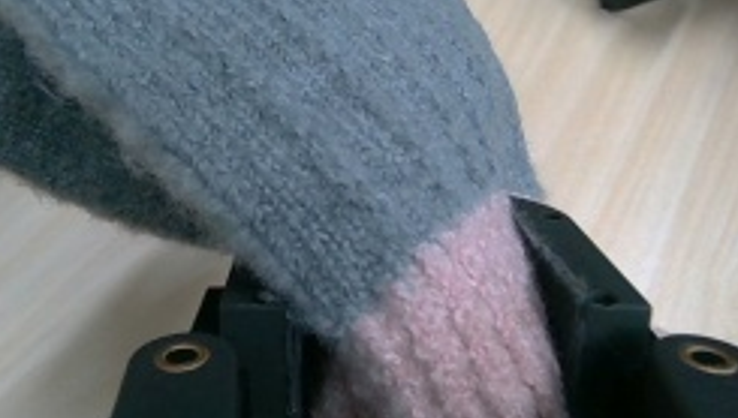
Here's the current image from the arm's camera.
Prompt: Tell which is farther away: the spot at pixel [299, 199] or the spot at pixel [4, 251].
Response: The spot at pixel [4, 251]

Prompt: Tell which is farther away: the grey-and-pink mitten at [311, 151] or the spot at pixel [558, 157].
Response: The spot at pixel [558, 157]

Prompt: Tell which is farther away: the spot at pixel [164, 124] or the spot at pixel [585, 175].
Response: The spot at pixel [585, 175]

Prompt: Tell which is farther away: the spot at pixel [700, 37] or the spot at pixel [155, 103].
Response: The spot at pixel [700, 37]

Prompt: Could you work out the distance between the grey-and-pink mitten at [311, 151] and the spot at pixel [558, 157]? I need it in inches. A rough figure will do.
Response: 8 inches

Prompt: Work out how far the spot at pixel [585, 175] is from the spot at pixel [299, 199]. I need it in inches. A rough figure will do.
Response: 8 inches

